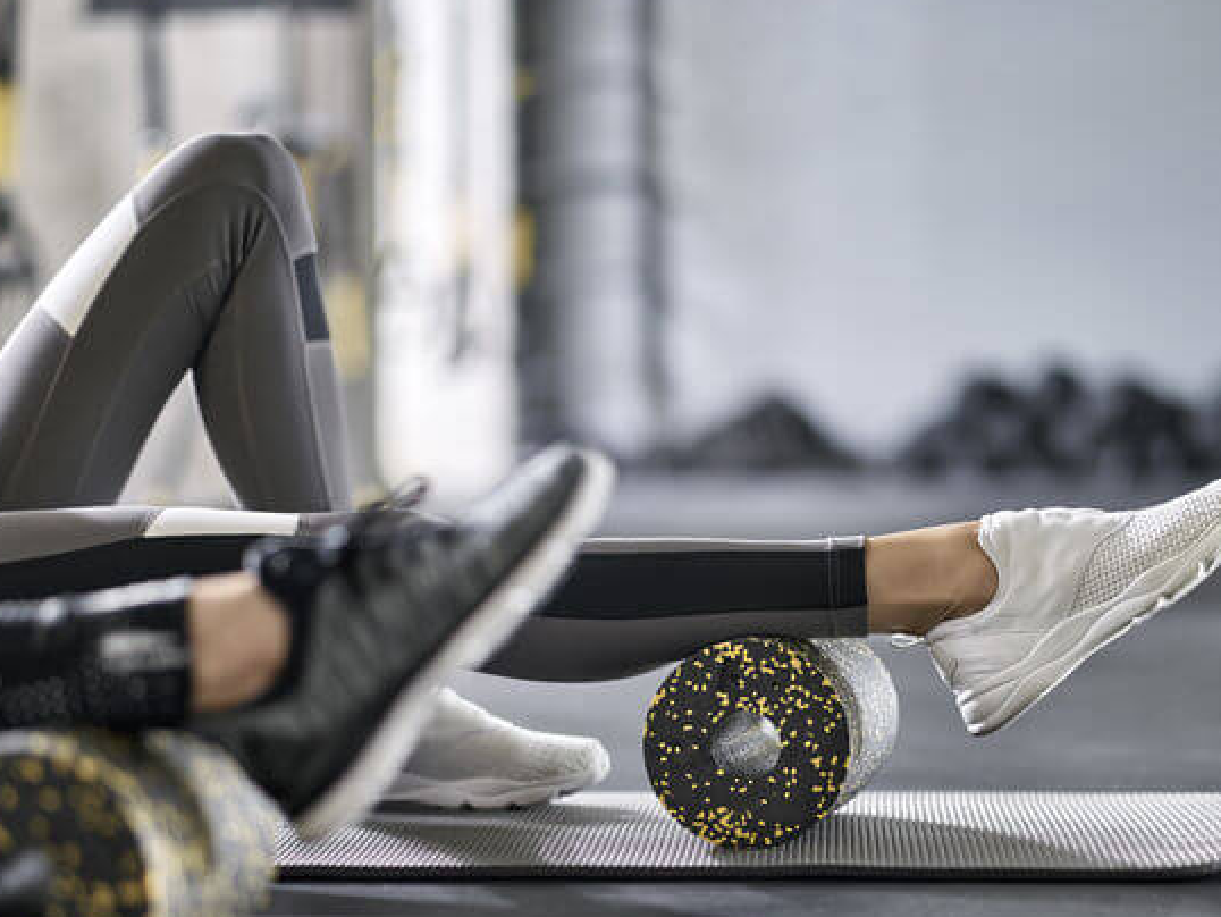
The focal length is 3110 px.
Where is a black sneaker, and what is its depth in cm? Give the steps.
Pixel: (400, 629)
Opposite edges: (255, 775), (591, 452)
Size in pixels = √((591 - 255)² + (775 - 452)²) = 466 px
Actual size ≈ 26.2 cm
Distance from the camera = focal length × actual size / size in pixels = 3110 × 26.2 / 466 = 174.9 cm
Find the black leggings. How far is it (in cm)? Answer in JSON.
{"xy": [98, 416], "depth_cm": 228.6}
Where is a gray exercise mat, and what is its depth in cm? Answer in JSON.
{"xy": [668, 845], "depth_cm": 222.3}
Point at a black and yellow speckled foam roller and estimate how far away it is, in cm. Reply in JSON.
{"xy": [64, 872], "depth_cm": 171.3}
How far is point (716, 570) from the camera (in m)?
2.148
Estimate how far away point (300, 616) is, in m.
1.734
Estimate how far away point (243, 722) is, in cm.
175.2
